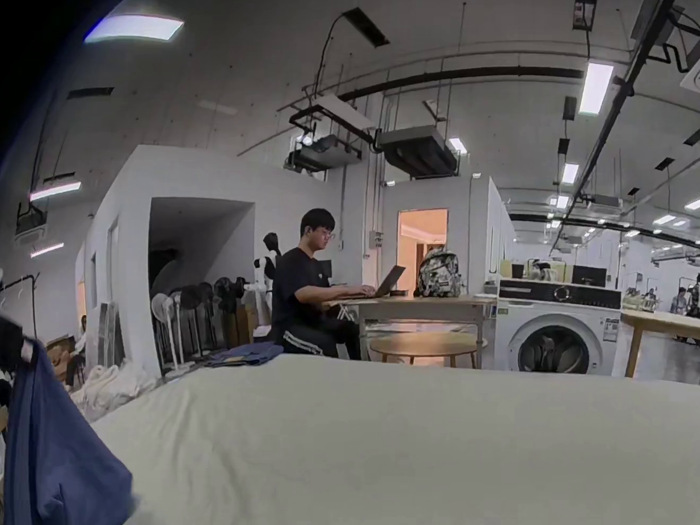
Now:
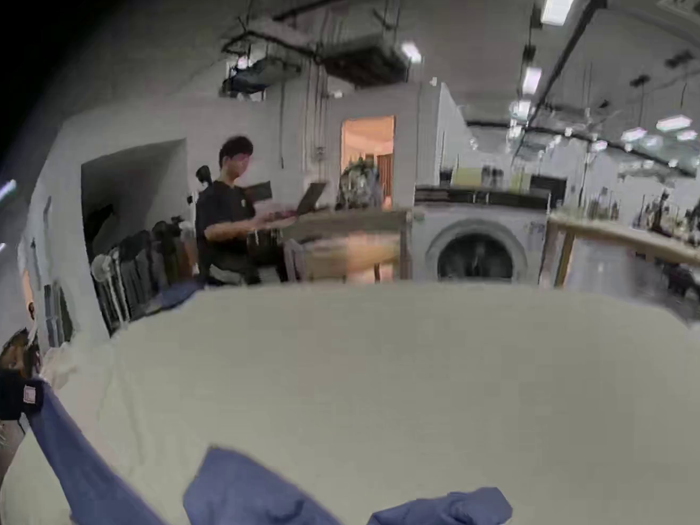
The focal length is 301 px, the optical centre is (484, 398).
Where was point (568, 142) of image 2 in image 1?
[602, 232]
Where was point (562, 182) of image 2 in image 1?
[603, 272]
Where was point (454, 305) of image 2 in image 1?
[570, 397]
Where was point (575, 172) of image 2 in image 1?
[610, 261]
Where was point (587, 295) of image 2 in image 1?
[672, 385]
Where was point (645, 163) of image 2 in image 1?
[674, 245]
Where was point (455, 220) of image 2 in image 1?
[537, 313]
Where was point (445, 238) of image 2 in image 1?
[526, 331]
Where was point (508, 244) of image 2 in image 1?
[585, 338]
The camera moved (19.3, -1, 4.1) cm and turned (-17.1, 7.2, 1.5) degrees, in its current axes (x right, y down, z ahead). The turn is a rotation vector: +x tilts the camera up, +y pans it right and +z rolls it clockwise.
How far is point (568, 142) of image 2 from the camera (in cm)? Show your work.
In image 1: (602, 232)
Lens distortion: too large to triangulate
Depth: about 542.2 cm
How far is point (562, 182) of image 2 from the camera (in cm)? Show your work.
In image 1: (603, 272)
Lens distortion: too large to triangulate
Depth: about 615.4 cm
